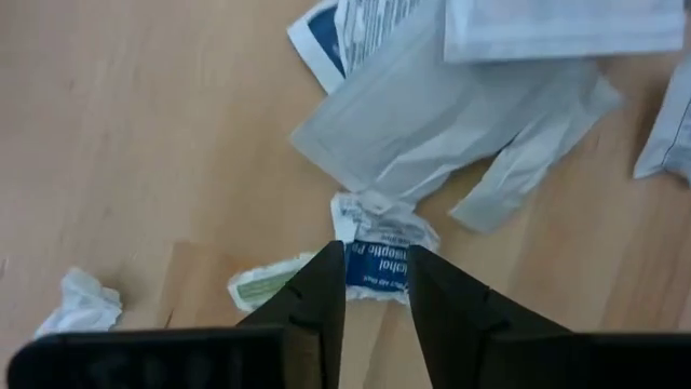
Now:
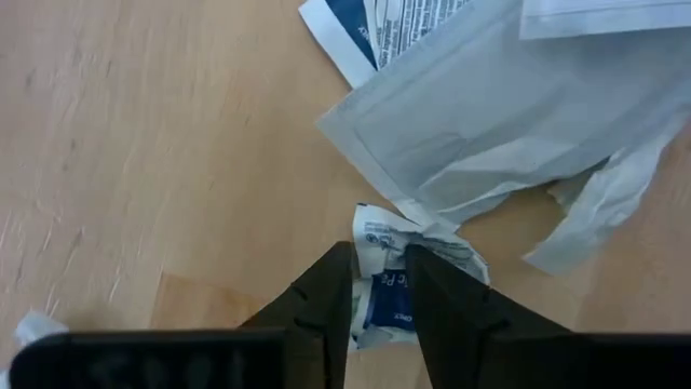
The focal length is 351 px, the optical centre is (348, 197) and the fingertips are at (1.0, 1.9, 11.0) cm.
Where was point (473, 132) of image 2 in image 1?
[408, 131]
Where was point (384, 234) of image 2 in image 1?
[354, 210]
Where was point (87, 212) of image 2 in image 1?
[115, 194]
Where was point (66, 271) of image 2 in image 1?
[98, 238]
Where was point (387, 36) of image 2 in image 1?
[353, 53]
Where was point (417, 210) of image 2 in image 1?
[378, 197]
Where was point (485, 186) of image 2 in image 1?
[428, 170]
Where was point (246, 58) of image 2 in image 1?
[246, 71]
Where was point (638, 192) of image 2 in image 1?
[544, 165]
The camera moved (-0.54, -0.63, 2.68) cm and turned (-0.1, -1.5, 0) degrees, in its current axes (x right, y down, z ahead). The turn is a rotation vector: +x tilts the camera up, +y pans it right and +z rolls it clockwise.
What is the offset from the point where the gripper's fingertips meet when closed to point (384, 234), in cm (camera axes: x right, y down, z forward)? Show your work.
Same point in image 1: (354, 210)
Lens distortion: small
With the camera's turn undone = (354, 210) rotated by (0.1, 1.5, 0) degrees = (363, 209)
Disparity in y = 209 − 234 = -25 px
Pixels from centre = 209 − 197 = 12 px
Depth = (focal length × move down − pixels from centre × move ahead) / disparity = (351 × (-0.63) − 12 × 2.68) / (-25) = (-221.13 − 32.16) / (-25) = -253.29 / (-25) = 10.1 cm
Right of the camera = (x − centre x) × depth / focal length = (384 − 348) × 10.1 / 351 = 1.0 cm
Down from the camera = (y − centre y) × depth / focal length = (234 − 197) × 10.1 / 351 = 1.1 cm
From the fingertips = (right, down, depth) − fingertips = (1.0, 1.1, 10.1) − (1.0, 1.9, 11.0) = (0.0, -0.8, -0.9) cm
Would the fingertips close on that exact spot? maybe
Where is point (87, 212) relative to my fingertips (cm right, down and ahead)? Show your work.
Same point in image 1: (115, 194)
Lens distortion: small
With the camera's turn undone = (115, 194) rotated by (0.1, 1.5, 0) degrees = (128, 193)
Disparity in x = 128 − 87 = 41 px
Pixels from centre = 128 − 348 = -220 px
Depth = (focal length × move right − pixels from centre × move ahead) / disparity = (351 × (-0.54) − (-220) × 2.68) / 41 = (-189.54 − (-589.6)) / 41 = 400.06 / 41 = 9.8 cm
Right of the camera = (x − centre x) × depth / focal length = (87 − 348) × 9.8 / 351 = -7.3 cm
Down from the camera = (y − centre y) × depth / focal length = (212 − 197) × 9.8 / 351 = 0.4 cm
From the fingertips = (right, down, depth) − fingertips = (-7.3, 0.4, 9.8) − (1.0, 1.9, 11.0) = (-8.3, -1.5, -1.2) cm
Would the fingertips close on that exact spot? no
